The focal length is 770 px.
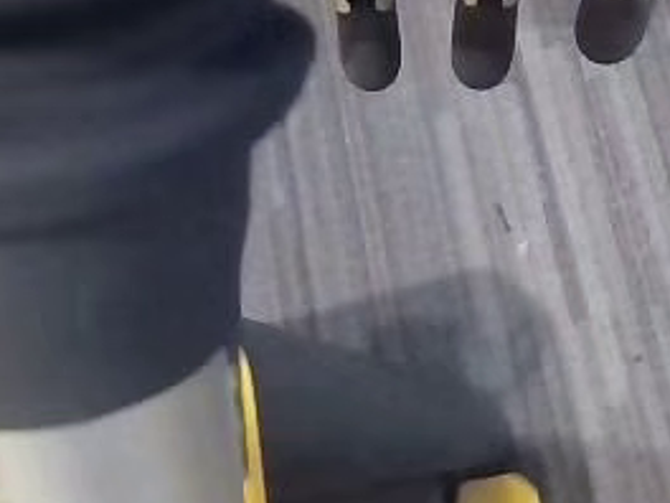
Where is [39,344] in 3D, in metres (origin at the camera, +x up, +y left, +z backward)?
(-0.007, 0.023, -0.061)

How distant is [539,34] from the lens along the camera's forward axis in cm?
72.1

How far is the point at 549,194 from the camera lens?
0.674m

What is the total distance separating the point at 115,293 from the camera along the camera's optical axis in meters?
0.059

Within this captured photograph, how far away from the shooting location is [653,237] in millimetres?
615

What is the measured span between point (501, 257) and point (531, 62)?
192 millimetres

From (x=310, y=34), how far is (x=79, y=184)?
24 millimetres

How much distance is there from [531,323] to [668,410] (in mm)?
133

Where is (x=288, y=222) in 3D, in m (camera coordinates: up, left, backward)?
(0.034, 0.053, -0.862)

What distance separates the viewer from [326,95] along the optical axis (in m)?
0.879

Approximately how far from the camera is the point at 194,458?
7.5 centimetres

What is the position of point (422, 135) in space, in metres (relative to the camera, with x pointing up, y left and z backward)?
(0.119, -0.089, -0.773)

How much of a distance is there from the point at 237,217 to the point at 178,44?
23mm

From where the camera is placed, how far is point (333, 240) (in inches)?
31.93

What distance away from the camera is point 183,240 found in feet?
0.200

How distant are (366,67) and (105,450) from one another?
128 millimetres

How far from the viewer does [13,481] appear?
0.231 feet
